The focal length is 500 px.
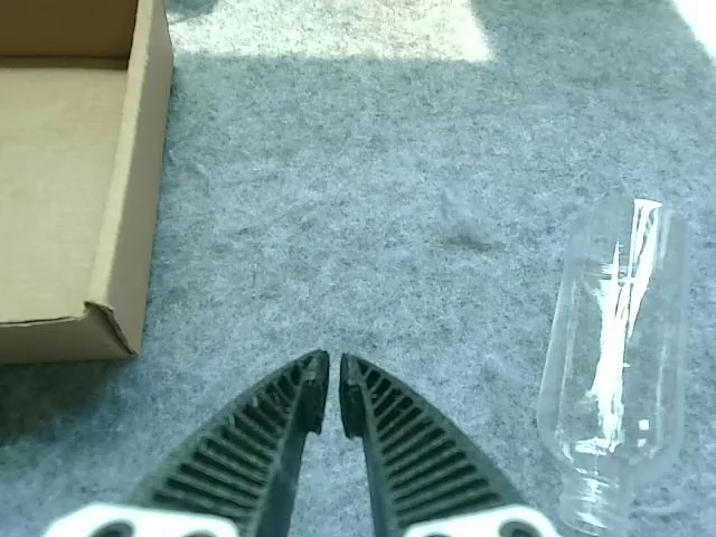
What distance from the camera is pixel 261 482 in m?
0.08

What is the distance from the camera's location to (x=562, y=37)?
289 mm

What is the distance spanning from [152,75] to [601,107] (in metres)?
0.21

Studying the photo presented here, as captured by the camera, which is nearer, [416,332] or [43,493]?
[43,493]

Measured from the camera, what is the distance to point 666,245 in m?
0.22

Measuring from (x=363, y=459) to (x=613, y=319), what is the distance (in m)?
0.11

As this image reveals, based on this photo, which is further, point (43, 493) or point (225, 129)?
point (225, 129)

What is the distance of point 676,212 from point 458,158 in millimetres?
103

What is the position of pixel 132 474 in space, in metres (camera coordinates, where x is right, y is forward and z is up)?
(-0.073, 0.154, -0.063)

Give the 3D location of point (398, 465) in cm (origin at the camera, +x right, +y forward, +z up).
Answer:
(0.5, 8.8, -3.4)

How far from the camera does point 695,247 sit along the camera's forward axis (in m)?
0.22

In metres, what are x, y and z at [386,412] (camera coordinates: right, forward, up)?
(0.003, 0.102, -0.029)

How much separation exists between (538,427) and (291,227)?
11.9 cm

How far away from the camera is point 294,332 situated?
0.599ft

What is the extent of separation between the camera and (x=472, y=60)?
27.0 centimetres

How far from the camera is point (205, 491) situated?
0.263 ft

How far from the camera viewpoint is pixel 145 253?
0.18 m

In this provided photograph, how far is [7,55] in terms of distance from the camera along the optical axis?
0.739 ft

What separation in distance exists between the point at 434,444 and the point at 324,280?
4.36 inches

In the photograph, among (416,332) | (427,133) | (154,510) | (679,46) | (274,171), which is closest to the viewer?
(154,510)

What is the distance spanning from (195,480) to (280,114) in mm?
186

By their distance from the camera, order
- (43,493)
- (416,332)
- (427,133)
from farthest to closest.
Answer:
(427,133) → (416,332) → (43,493)
